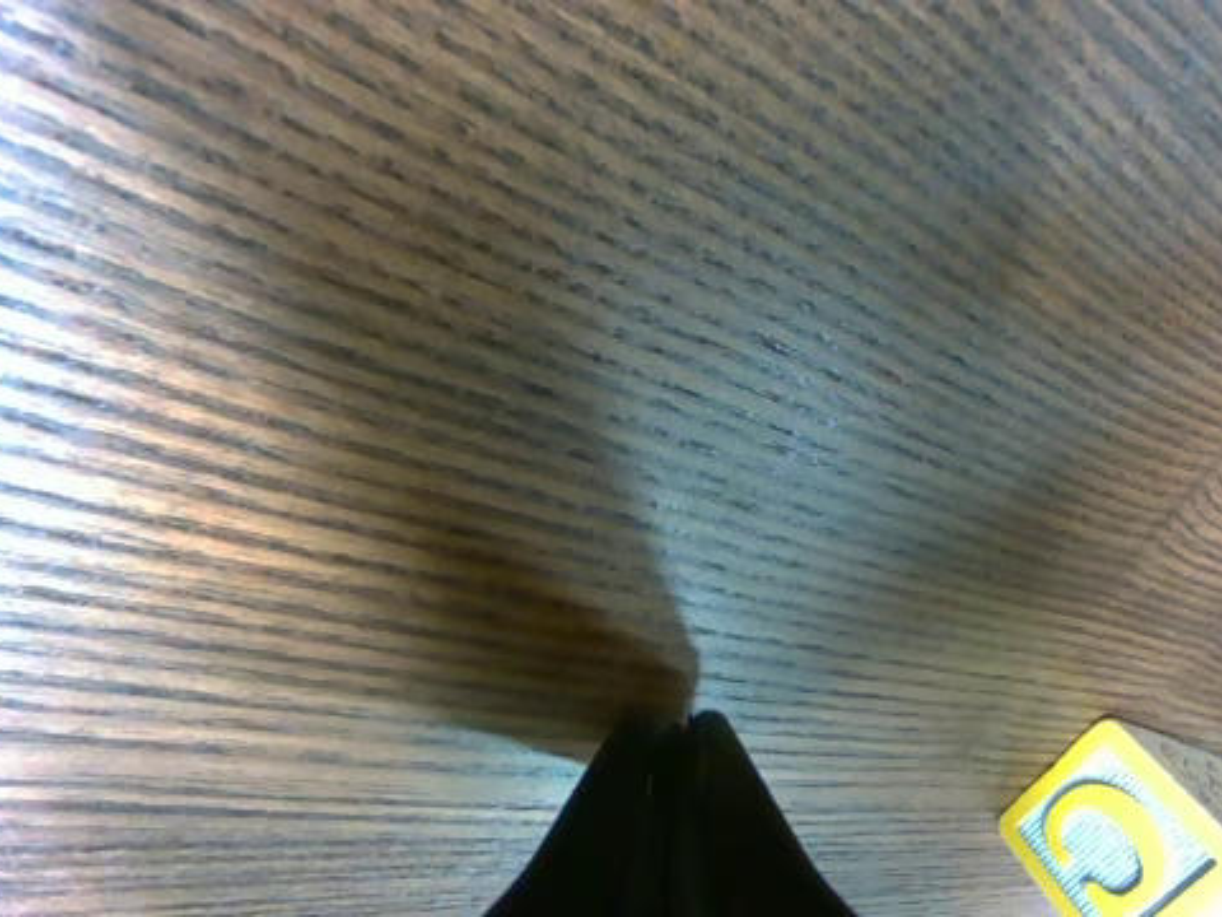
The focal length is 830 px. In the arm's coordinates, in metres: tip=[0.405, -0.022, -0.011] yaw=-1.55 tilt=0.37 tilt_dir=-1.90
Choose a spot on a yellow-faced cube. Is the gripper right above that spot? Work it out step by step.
Yellow-faced cube: pixel (1141, 831)
Spot straight below the gripper: (659, 725)
Gap right in the picture: about 0.074 m
Gap up in the picture: about -0.040 m
Picture right, in the arm's axes = (cos(yaw), sin(yaw)) = (cos(-1.55), sin(-1.55)) = (0.021, -1.000)
Picture up, in the arm's axes = (-sin(yaw), cos(yaw)) = (1.000, 0.021)
Move = gap right * picture right + gap up * picture up = 0.074 * (0.021, -1.000) + (-0.040) * (1.000, 0.021) = (-0.038, -0.075) m
Goal = tip + move = (0.405, -0.022) + (-0.038, -0.075) = (0.367, -0.097) m
Length of the move = sqrt((-0.038)^2 + (-0.075)^2) = 0.084 m
Lined up (within 0.02 m)? 0.084 >= 0.02, so no
